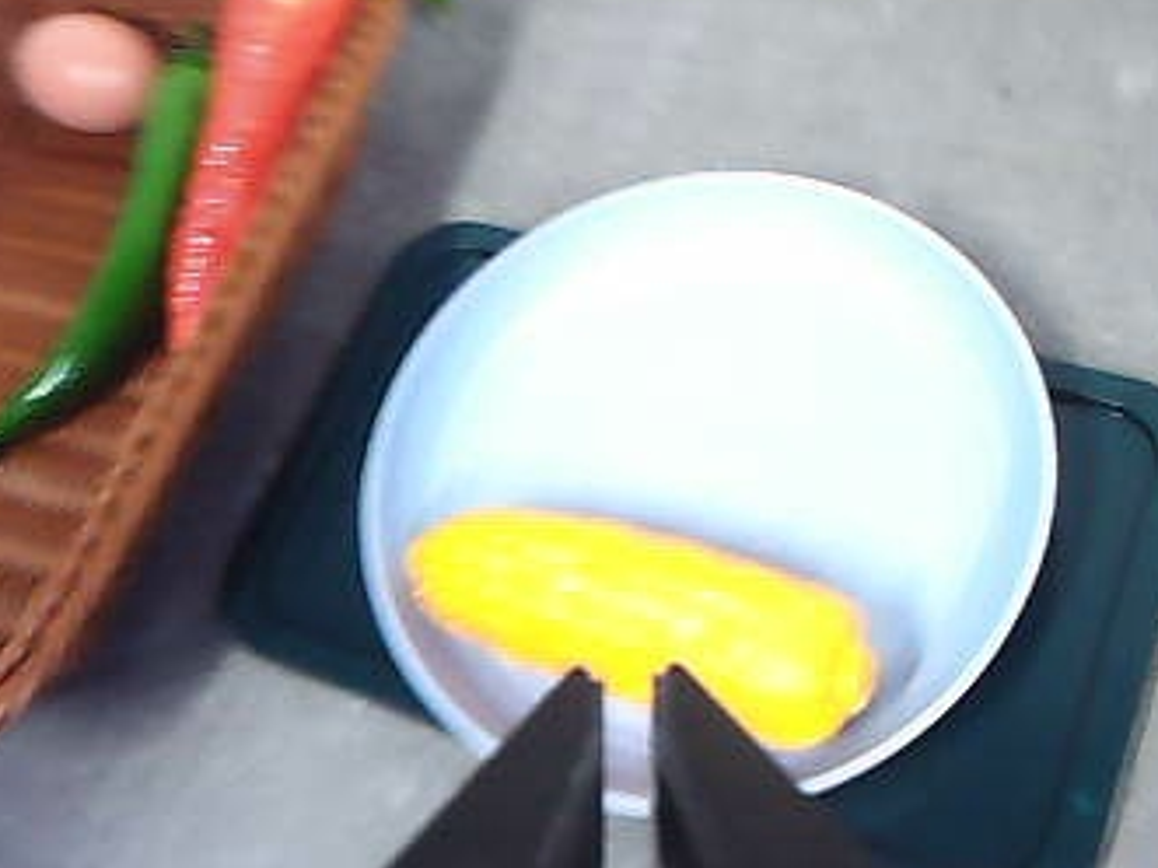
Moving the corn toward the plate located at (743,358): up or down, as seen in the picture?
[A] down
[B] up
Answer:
[B] up
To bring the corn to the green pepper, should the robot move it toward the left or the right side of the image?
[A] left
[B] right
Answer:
[A] left
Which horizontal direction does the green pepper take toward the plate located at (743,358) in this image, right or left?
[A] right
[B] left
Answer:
[A] right
